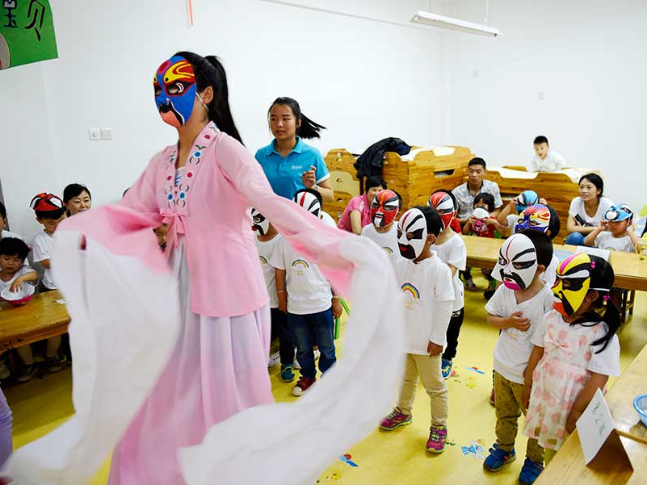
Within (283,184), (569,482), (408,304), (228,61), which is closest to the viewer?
(569,482)

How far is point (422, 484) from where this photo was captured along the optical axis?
7.26ft

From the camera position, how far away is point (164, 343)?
118 cm

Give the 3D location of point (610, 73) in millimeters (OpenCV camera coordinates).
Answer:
(4044, -2380, 6790)

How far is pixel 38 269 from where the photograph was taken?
374cm

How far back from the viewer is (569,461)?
141 centimetres

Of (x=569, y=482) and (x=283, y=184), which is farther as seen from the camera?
(x=283, y=184)

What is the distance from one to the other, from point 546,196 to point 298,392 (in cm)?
407

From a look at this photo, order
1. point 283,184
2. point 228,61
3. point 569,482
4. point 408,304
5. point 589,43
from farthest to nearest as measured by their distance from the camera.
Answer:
point 589,43 > point 228,61 > point 283,184 > point 408,304 > point 569,482

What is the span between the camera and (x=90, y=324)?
3.42 feet

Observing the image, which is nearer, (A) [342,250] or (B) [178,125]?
(A) [342,250]

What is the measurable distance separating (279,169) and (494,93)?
6.04 meters

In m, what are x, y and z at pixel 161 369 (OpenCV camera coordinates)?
(-0.40, 0.31, 1.22)

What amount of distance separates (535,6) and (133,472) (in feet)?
26.8

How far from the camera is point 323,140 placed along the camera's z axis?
6.46m

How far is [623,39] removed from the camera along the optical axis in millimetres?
6600

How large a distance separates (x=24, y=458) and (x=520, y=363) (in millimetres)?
1798

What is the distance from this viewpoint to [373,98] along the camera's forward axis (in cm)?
711

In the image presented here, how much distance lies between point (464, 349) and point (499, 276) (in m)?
1.30

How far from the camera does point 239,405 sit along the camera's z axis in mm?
1324

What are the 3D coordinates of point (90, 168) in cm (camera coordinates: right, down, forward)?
(-204, -65, 437)

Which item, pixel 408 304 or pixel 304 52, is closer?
pixel 408 304

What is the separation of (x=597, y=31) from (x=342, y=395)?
7731mm
